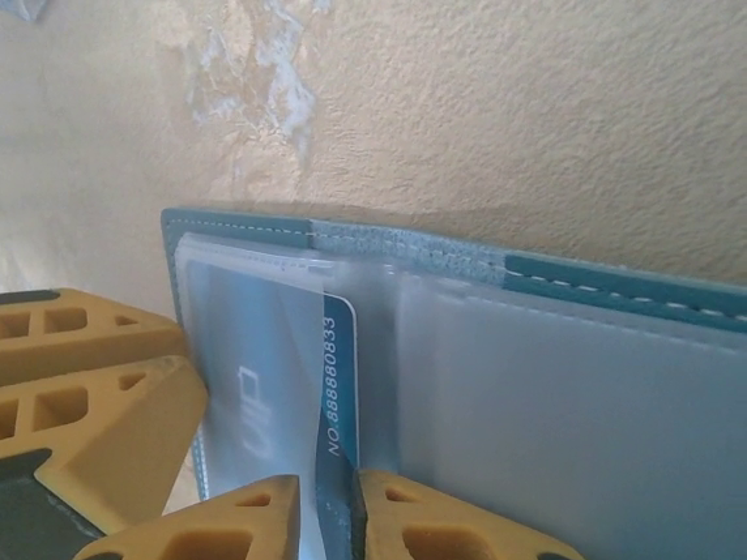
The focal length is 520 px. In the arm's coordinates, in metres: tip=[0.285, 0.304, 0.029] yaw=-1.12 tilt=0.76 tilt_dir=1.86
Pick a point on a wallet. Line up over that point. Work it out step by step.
Wallet: at (566, 394)
Spot straight below the gripper: (345, 484)
Offset right in the picture: about 0.035 m
Offset up in the picture: about 0.032 m
Picture right, in the arm's axes = (cos(yaw), sin(yaw)) = (cos(-1.12), sin(-1.12)) = (0.436, -0.900)
Picture up, in the arm's axes = (-sin(yaw), cos(yaw)) = (0.900, 0.436)
Move = offset right * picture right + offset up * picture up = 0.035 * (0.436, -0.900) + 0.032 * (0.900, 0.436) = (0.044, -0.018) m
Goal = tip + move = (0.285, 0.304) + (0.044, -0.018) = (0.329, 0.286) m
Distance to move = sqrt(0.044^2 + (-0.018)^2) = 0.048 m
Already lined up (within 0.02 m)? 0.048 >= 0.02, so no
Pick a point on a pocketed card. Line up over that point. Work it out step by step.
Pocketed card: at (336, 456)
Spot straight below the gripper: (345, 484)
Offset right in the picture: about -0.002 m
Offset up in the picture: about 0.004 m
Picture right, in the arm's axes = (cos(yaw), sin(yaw)) = (cos(-1.12), sin(-1.12)) = (0.436, -0.900)
Picture up, in the arm's axes = (-sin(yaw), cos(yaw)) = (0.900, 0.436)
Move = offset right * picture right + offset up * picture up = -0.002 * (0.436, -0.900) + 0.004 * (0.900, 0.436) = (0.003, 0.004) m
Goal = tip + move = (0.285, 0.304) + (0.003, 0.004) = (0.288, 0.308) m
Distance to move = sqrt(0.003^2 + 0.004^2) = 0.005 m
Already lined up (within 0.02 m)? 0.005 < 0.02, so yes
